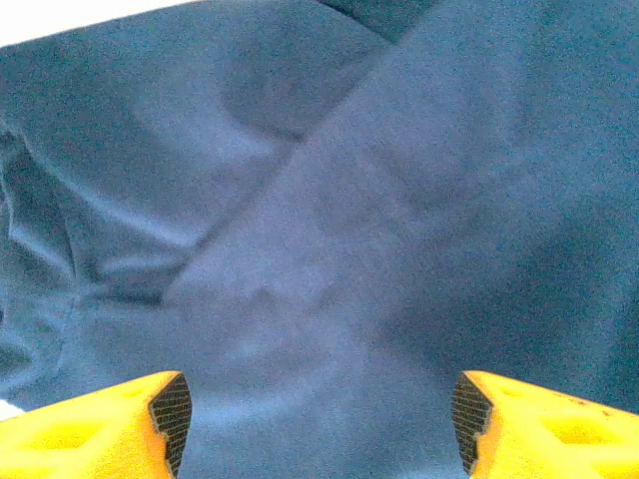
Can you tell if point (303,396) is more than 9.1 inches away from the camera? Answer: no
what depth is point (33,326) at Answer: 8.4 inches
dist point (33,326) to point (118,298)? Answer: 2.0 inches
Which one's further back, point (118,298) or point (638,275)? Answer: point (118,298)
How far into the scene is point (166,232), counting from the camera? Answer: 7.8 inches
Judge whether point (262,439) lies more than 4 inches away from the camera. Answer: yes
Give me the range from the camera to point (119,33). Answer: 8.6 inches
